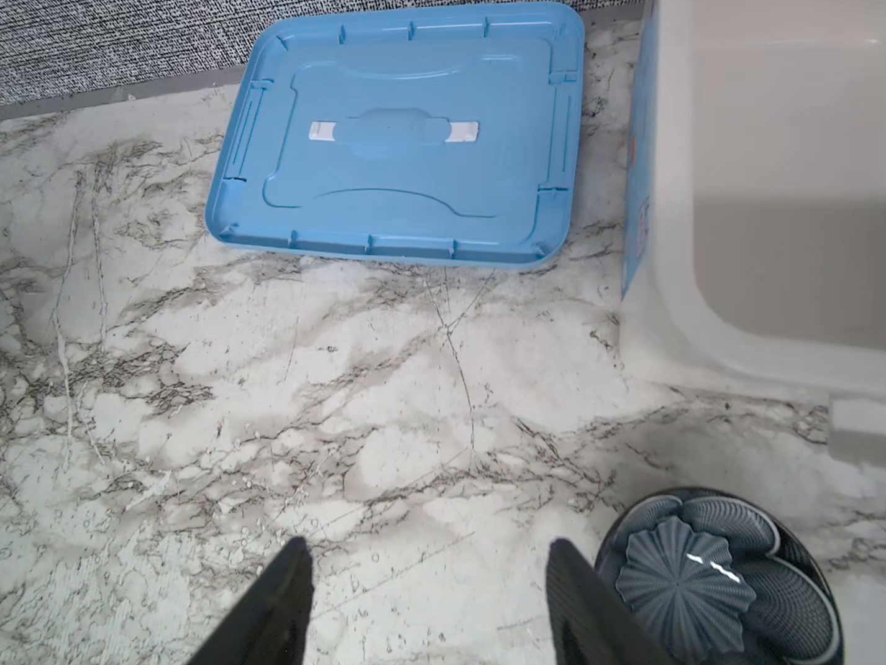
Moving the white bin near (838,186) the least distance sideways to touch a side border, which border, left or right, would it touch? Right.
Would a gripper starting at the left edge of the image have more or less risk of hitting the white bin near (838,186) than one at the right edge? Less.
